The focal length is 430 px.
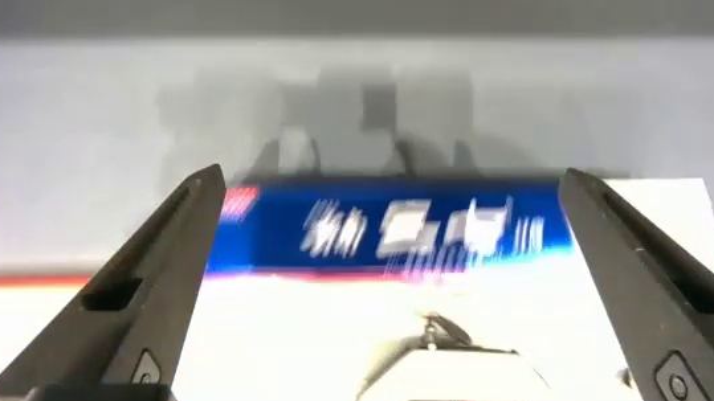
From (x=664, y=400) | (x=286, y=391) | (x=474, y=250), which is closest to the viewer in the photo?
(x=664, y=400)

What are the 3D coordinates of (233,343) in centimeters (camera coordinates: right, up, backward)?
(-6.6, -7.7, -23.7)

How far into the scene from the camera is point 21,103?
0.247m

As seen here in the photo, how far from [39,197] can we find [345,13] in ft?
0.667

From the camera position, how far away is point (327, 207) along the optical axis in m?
0.193

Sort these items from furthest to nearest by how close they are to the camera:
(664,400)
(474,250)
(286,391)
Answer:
(286,391) → (474,250) → (664,400)

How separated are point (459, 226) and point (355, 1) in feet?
0.537

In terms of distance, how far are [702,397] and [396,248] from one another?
0.395 feet

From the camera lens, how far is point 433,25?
0.886ft

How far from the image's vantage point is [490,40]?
0.882ft

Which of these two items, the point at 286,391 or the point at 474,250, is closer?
the point at 474,250

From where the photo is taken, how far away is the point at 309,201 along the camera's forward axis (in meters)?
0.194

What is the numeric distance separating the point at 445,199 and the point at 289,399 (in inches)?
5.46

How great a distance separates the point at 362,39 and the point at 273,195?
12.7cm

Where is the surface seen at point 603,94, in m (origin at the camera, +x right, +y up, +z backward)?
(0.149, 0.064, -0.261)

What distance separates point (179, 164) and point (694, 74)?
311 millimetres

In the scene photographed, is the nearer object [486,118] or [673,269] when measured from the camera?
[673,269]

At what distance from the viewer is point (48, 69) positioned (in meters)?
0.252

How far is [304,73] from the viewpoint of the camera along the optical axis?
0.865 feet

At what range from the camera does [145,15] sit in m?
0.264

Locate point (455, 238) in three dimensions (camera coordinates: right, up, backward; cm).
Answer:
(4.2, -1.7, -18.7)

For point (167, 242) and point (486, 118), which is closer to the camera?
point (167, 242)

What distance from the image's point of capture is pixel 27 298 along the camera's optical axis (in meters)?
0.236
